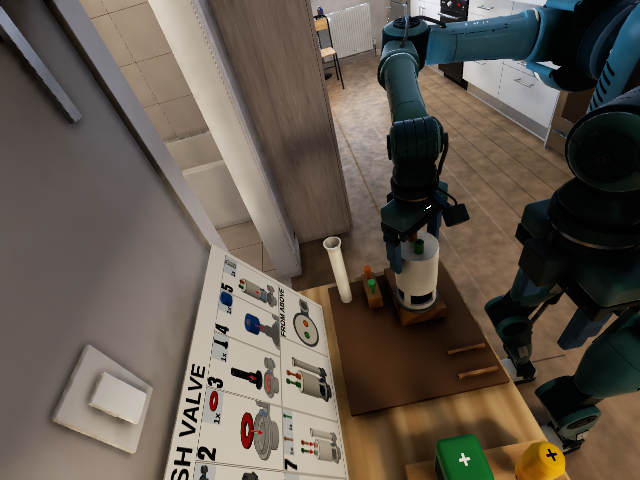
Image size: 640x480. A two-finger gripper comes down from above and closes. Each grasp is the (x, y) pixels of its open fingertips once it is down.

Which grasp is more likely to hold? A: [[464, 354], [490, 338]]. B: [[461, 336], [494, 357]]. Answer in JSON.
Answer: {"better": "B", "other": "slips"}

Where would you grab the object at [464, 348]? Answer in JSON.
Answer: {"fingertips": [[463, 335], [475, 362]]}

